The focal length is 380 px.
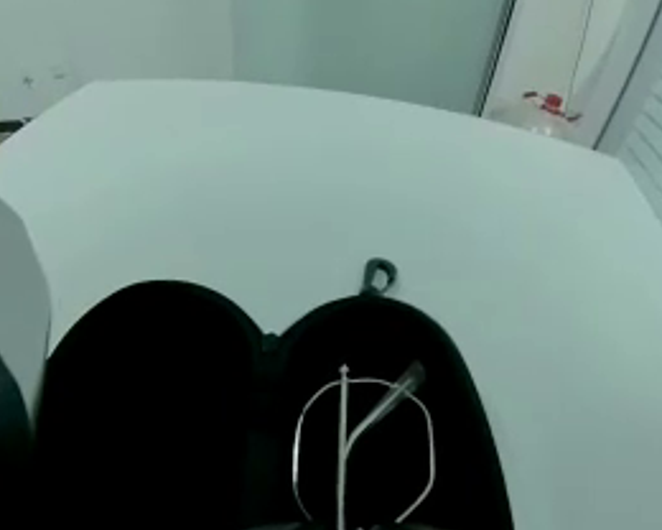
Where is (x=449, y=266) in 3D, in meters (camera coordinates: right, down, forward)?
(0.063, 0.000, 0.199)

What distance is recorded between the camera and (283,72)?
1193mm

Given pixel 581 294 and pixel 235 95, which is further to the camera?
pixel 235 95

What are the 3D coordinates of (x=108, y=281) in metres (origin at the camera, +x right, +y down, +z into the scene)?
(-0.117, 0.006, 0.188)

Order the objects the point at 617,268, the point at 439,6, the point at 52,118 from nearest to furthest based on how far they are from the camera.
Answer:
the point at 617,268 → the point at 52,118 → the point at 439,6

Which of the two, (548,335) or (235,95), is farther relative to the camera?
(235,95)

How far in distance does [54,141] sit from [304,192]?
0.229 meters

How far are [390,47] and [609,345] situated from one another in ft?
3.722

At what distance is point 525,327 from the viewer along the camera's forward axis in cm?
17.1

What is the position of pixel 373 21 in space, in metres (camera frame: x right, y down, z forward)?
(0.112, -0.702, 1.041)

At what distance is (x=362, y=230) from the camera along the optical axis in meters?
0.217

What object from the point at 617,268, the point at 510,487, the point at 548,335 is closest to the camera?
the point at 510,487

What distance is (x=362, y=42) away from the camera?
3.560 feet

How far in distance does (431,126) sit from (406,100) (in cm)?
94.0

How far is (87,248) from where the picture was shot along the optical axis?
0.205 m

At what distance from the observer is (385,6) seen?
1.008 m

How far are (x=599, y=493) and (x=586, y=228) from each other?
18.1 centimetres

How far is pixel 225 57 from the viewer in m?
1.202

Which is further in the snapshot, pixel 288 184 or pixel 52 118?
pixel 52 118

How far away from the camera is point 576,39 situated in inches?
40.22

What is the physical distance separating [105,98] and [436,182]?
32.1 cm

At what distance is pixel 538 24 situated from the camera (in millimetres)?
1018

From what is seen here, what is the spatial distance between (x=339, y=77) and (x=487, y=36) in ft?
1.462
